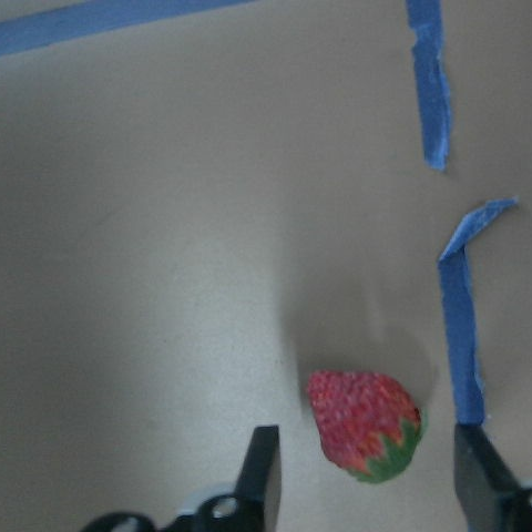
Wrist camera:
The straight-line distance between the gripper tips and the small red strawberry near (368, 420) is 17 millimeters.
